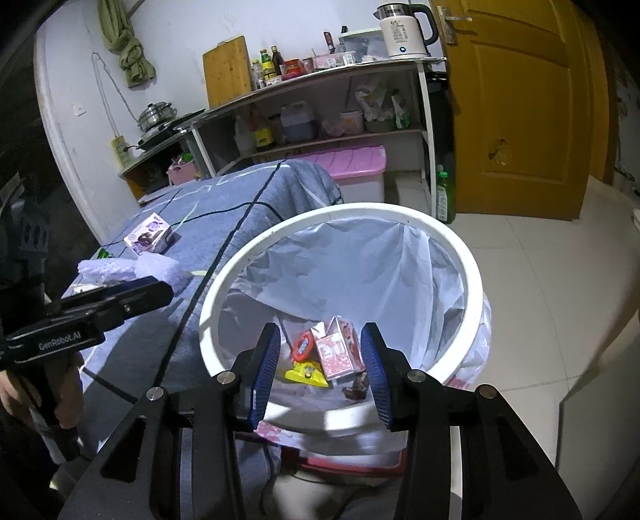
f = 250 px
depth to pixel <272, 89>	75 cm
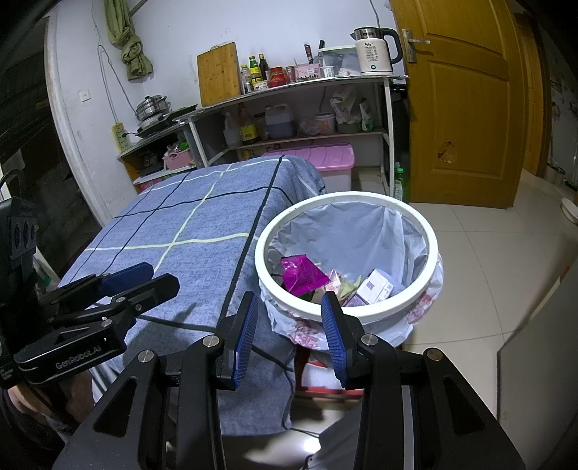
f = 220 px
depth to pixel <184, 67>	113 cm
